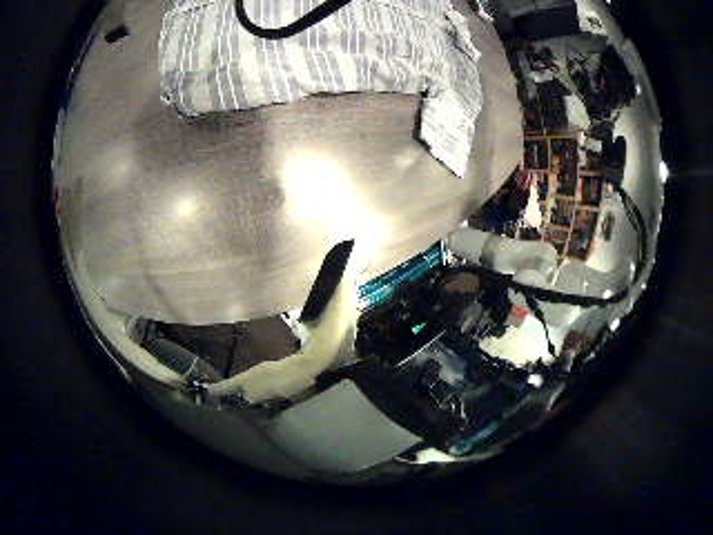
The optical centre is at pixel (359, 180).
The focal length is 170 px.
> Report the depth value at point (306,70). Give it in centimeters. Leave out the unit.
17.2
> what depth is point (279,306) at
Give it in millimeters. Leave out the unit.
197
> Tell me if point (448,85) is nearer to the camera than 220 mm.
No
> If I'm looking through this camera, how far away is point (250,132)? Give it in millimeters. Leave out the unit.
174
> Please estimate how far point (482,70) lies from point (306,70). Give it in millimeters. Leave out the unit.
540
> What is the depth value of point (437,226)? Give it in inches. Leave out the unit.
12.6
